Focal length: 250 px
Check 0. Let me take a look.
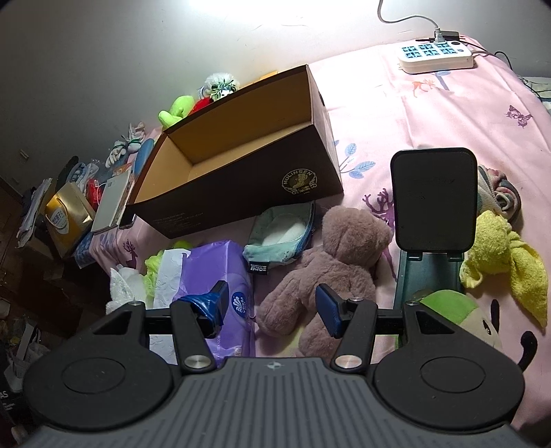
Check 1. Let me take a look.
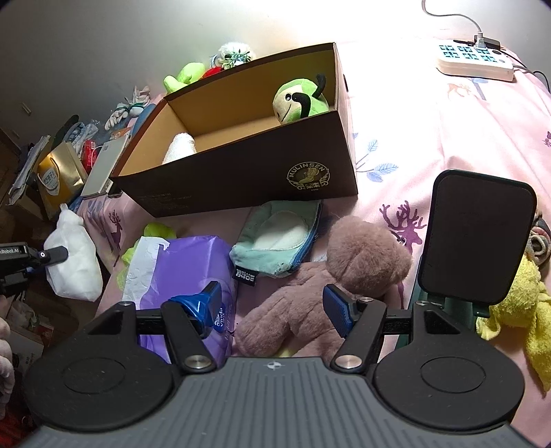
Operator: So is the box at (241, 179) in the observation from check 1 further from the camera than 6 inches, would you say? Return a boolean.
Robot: True
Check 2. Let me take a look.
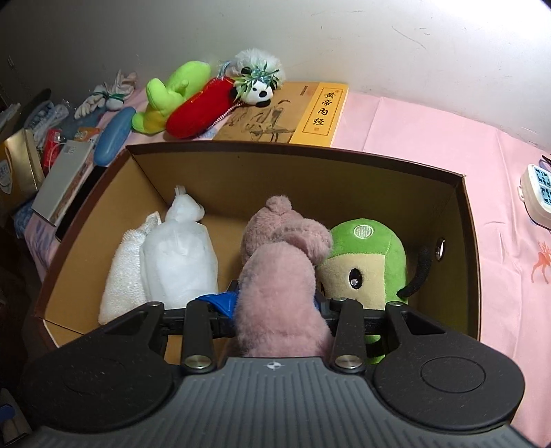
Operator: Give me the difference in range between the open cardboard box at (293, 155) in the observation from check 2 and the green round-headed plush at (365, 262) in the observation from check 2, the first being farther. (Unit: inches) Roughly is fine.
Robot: I'd say 1 inch.
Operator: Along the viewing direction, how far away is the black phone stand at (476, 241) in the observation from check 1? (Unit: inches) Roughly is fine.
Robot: Its depth is about 5 inches.
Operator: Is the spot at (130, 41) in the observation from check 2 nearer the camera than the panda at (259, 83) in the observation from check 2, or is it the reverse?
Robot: The panda at (259, 83) in the observation from check 2.
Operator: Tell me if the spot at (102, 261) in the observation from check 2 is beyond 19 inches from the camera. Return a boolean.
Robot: False
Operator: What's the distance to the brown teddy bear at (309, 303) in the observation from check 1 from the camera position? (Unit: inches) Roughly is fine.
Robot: I'd estimate 7 inches.
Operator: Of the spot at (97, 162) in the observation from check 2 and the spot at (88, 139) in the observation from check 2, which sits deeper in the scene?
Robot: The spot at (88, 139) in the observation from check 2 lies farther out.
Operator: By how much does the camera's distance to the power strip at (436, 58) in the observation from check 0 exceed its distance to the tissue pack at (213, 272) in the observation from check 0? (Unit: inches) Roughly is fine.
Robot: The power strip at (436, 58) in the observation from check 0 sits 3 inches further back.
